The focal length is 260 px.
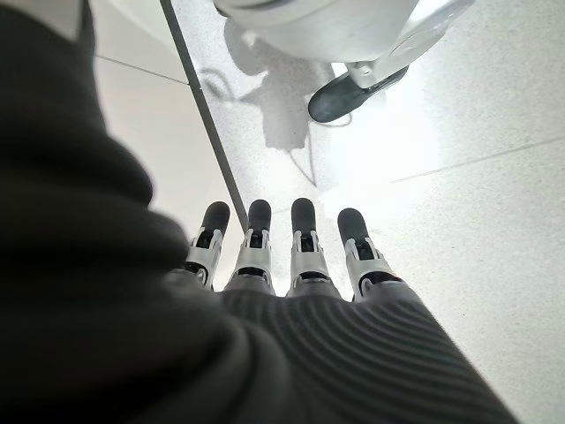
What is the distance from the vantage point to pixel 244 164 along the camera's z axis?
553mm

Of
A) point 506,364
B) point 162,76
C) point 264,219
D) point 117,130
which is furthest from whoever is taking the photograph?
point 506,364

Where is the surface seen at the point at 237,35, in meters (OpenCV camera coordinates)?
(-0.039, -0.339, 0.498)

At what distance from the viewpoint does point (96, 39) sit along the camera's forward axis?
30.0 cm

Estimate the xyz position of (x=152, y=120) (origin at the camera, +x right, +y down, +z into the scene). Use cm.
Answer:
(-14.2, -12.5, 35.1)

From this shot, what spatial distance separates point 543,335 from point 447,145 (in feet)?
1.405

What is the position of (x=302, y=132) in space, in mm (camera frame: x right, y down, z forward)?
(86, -161, 519)

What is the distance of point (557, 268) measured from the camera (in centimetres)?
47.5

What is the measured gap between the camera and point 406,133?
0.485 m

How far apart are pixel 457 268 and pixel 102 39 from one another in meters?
0.692

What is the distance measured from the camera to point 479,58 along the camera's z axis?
42.7 cm

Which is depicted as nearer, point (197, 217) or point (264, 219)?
point (264, 219)

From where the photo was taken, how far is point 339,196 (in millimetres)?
533

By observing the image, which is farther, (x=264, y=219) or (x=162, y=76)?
(x=162, y=76)

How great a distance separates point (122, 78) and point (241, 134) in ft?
0.833

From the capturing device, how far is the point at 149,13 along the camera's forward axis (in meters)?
0.410

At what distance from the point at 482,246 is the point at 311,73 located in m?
0.466

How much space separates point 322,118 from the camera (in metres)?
0.489

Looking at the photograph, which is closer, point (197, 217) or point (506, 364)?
point (197, 217)

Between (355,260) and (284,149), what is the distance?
45.9 centimetres

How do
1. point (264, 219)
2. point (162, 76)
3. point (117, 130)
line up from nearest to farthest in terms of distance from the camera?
point (264, 219) → point (117, 130) → point (162, 76)

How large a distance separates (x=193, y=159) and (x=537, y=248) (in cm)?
64.4

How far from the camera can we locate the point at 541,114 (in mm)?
424
